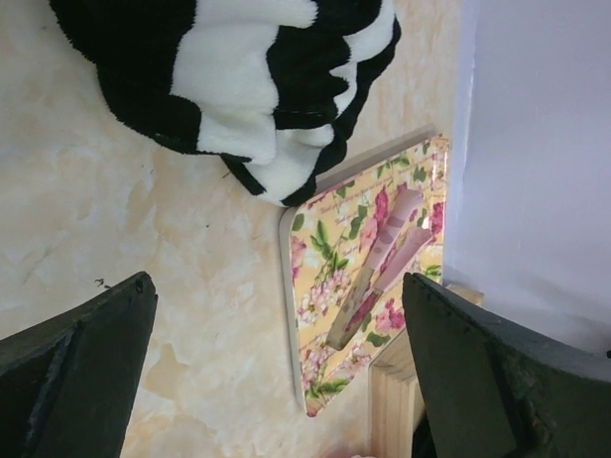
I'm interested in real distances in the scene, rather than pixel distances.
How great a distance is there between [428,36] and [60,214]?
41.2cm

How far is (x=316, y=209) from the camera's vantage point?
36.1 cm

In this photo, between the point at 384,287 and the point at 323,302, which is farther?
the point at 384,287

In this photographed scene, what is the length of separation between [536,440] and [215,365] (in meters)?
0.261

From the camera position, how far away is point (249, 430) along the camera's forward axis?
35.3 cm

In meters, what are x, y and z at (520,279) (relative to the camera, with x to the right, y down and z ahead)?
(0.302, 0.071, 0.624)

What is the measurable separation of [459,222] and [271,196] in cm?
43.3

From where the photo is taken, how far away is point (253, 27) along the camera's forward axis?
0.194 meters

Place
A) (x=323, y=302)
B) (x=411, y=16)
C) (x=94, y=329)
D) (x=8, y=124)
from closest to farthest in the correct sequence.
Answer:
(x=94, y=329)
(x=8, y=124)
(x=323, y=302)
(x=411, y=16)

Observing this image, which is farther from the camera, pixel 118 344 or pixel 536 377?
pixel 118 344

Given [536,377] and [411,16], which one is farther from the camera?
[411,16]

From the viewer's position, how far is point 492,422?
0.089m

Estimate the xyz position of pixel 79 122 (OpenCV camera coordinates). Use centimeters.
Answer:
(-10.9, -5.2, 19.9)

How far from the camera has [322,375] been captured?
1.393ft

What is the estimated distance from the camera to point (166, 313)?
0.262m

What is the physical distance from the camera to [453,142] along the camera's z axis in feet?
1.884

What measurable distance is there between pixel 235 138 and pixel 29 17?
0.348 ft

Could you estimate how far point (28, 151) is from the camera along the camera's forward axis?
0.184m

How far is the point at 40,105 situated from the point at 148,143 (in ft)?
0.187

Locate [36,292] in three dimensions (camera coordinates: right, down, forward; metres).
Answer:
(-0.131, 0.031, 0.198)

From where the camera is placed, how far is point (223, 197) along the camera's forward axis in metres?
0.281

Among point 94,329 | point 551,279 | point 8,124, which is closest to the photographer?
point 94,329

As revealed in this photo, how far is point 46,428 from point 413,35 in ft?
1.492
